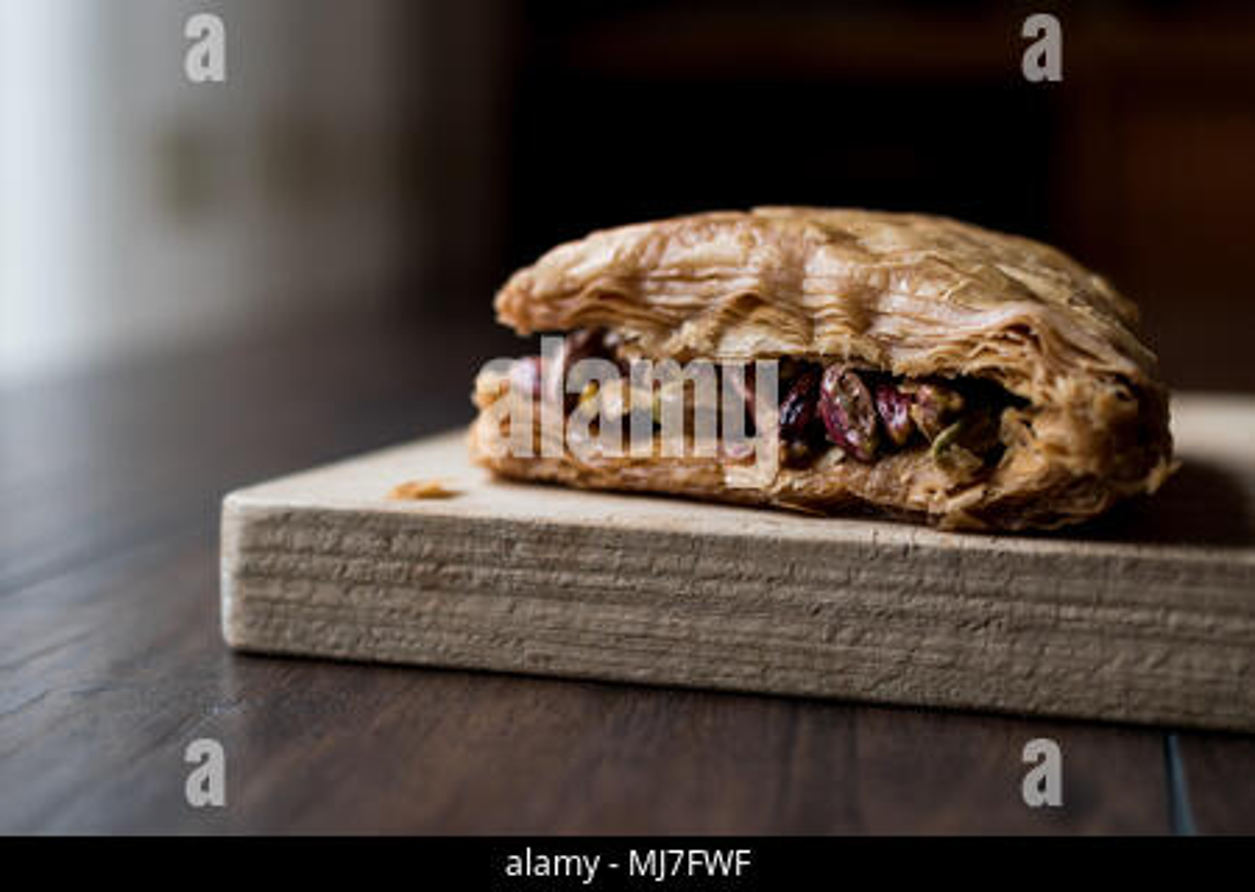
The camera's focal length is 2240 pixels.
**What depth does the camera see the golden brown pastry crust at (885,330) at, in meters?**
0.300 m.

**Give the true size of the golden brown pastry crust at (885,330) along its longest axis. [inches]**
3.5 in.

